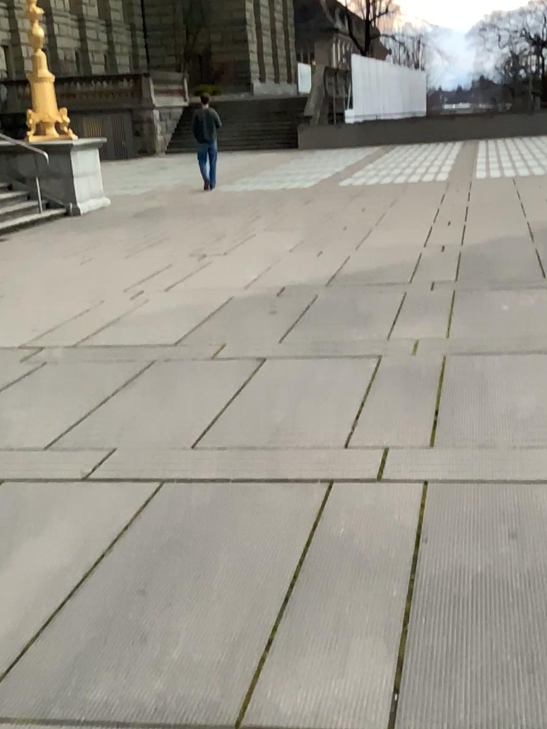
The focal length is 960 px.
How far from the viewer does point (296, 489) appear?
3928mm

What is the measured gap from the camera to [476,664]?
8.46 ft

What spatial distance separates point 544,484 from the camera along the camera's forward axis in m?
3.76

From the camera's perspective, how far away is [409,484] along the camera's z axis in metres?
3.87

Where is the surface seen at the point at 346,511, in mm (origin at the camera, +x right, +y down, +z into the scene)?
(281, 571, 3663)

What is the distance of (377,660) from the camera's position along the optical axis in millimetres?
2638

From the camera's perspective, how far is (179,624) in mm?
2925

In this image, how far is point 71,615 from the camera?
9.98ft

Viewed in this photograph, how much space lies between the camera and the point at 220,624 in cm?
291

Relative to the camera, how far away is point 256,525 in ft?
11.9
